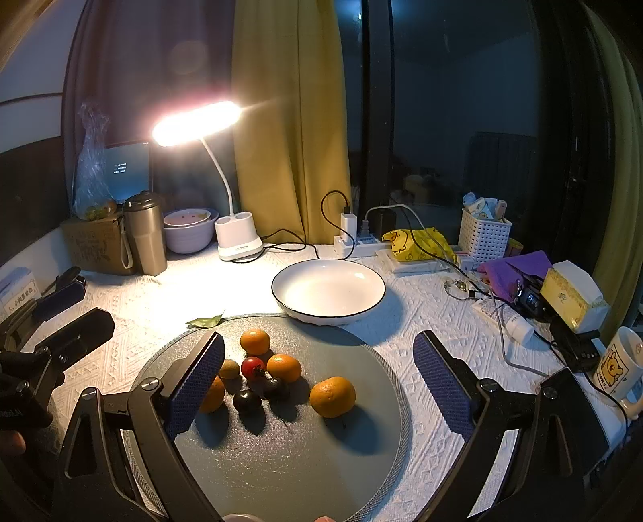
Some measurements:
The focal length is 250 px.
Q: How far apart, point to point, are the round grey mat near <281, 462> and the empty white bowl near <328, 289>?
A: Best guess: 283 millimetres.
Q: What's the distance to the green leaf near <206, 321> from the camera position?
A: 329 millimetres.
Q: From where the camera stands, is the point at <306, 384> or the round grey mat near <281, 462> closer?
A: The round grey mat near <281, 462>, I think.
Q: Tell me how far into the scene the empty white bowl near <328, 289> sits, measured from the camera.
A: Looks like 409 millimetres.
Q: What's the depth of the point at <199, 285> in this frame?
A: The point at <199, 285> sits about 418 millimetres away.
